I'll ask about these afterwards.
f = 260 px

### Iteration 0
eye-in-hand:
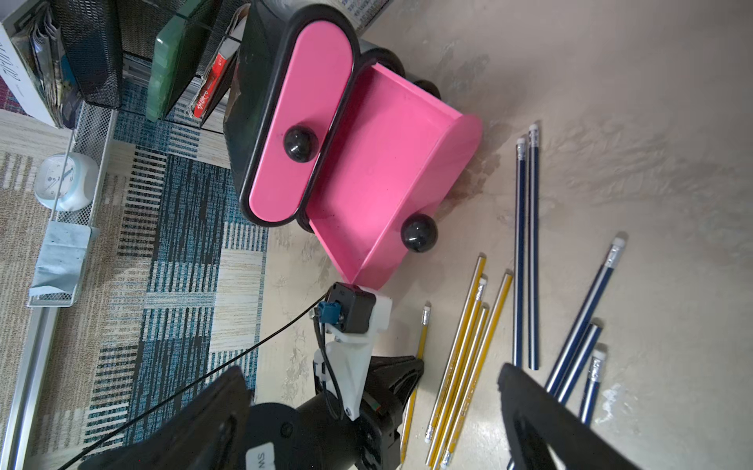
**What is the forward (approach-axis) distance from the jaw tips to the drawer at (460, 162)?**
About 15.7 cm


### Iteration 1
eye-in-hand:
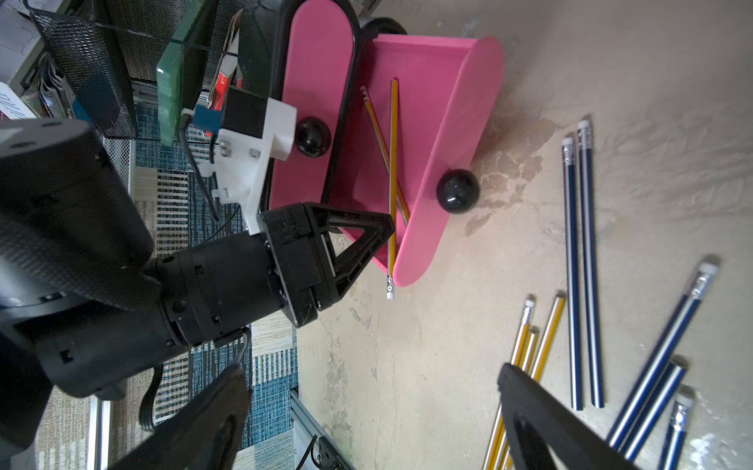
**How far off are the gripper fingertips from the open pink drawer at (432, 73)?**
About 22.6 cm


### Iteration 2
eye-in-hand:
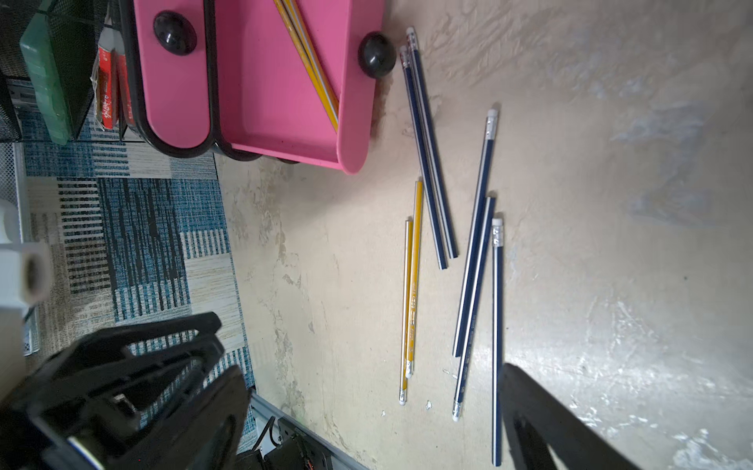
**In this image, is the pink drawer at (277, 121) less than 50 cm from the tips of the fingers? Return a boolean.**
True


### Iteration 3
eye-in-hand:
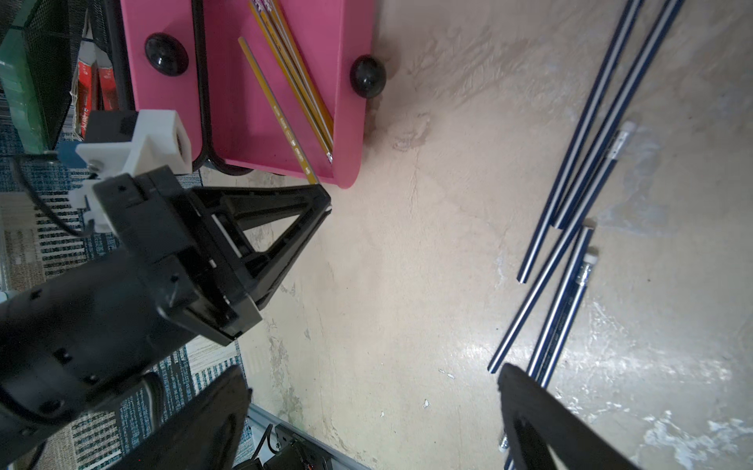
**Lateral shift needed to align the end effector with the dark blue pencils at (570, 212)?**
Right by 13.1 cm

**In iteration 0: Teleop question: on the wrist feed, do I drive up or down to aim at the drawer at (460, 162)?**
Up

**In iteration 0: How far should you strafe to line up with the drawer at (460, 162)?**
Right by 7.1 cm

